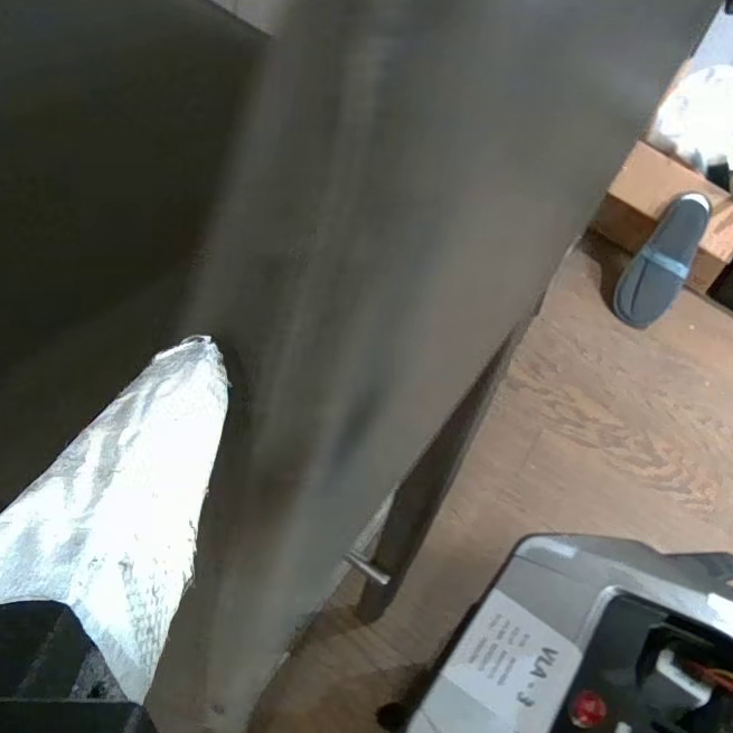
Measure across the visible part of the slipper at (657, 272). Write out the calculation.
True size ≈ 27.8 cm
Endpoints: (625, 322), (706, 199)
Apparent size = √((706 - 625)² + (322 - 199)²) = 147 px
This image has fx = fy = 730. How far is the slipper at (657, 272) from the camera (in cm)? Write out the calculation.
Distance from the camera = focal length × true size / apparent size = 730 × 27.8 / 147 = 138.1 cm
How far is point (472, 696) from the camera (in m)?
0.61
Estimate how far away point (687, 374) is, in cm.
140.1
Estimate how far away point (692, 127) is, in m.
1.53
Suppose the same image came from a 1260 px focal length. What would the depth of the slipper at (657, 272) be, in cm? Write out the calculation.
Distance from the camera = focal length × true size / apparent size = 1260 × 27.8 / 147 = 238.3 cm
